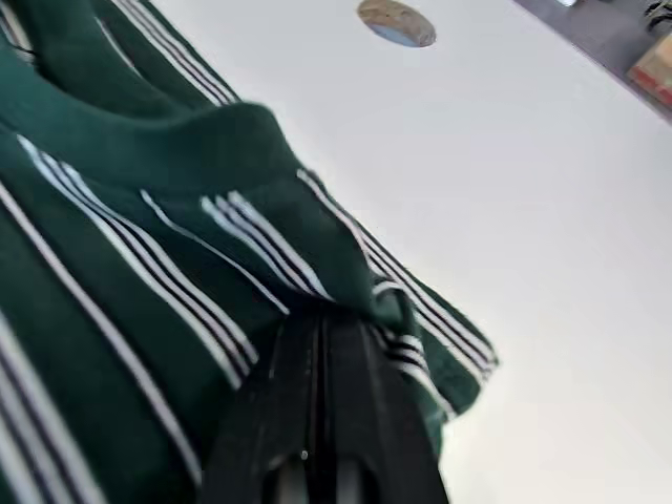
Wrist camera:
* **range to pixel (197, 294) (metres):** 0.080
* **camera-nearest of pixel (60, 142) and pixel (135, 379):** pixel (135, 379)
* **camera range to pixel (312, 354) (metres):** 0.064
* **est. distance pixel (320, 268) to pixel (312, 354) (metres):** 0.026
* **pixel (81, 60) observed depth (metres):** 0.100
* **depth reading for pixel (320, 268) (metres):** 0.084
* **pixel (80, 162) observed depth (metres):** 0.100
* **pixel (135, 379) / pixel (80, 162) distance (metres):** 0.074
